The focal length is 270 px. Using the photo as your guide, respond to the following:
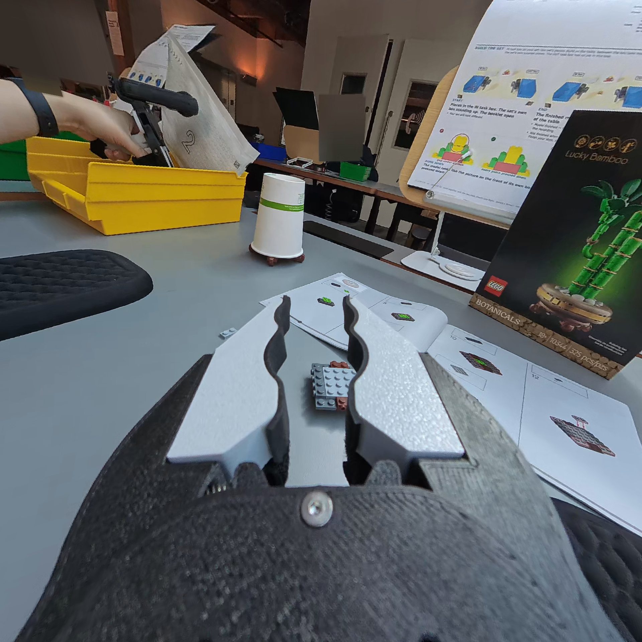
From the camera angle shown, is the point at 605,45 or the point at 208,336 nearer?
the point at 208,336

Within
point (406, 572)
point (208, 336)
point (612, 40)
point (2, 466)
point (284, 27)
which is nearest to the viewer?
point (406, 572)

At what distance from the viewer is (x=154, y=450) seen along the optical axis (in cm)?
6.4

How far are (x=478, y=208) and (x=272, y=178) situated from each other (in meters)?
0.333

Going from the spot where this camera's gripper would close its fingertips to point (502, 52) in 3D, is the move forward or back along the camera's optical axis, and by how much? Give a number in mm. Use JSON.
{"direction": "forward", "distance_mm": 277}

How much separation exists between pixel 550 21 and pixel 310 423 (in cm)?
67.1

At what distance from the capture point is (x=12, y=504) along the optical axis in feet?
0.437

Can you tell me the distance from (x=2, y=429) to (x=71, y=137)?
68.4cm

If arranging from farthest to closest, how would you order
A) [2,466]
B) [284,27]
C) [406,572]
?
1. [284,27]
2. [2,466]
3. [406,572]

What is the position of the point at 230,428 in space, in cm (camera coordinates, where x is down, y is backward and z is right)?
(2.8, -6.9, -2.3)

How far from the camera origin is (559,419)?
0.842 feet

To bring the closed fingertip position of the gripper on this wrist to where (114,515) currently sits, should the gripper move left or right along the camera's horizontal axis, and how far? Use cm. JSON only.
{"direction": "left", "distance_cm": 3.9}

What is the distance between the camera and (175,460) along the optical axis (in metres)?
0.062

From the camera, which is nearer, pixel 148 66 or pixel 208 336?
pixel 208 336

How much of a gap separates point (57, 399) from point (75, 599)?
0.198 metres

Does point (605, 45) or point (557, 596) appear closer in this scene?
point (557, 596)

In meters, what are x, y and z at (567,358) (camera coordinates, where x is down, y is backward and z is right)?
(0.050, -0.361, 0.330)

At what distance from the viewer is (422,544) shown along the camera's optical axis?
46 mm

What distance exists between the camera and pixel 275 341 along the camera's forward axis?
0.332 ft

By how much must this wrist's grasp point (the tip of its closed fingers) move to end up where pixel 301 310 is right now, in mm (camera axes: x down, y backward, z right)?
(0, -186, -23)

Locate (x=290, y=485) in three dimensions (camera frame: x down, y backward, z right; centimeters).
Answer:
(10.0, -16.4, -1.8)

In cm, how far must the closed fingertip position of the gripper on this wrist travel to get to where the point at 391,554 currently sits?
12.1

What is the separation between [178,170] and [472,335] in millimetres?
521

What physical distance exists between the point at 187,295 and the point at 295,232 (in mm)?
193

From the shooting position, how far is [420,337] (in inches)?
12.35

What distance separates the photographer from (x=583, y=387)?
30.8 centimetres

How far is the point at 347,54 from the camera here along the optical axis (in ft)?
13.335
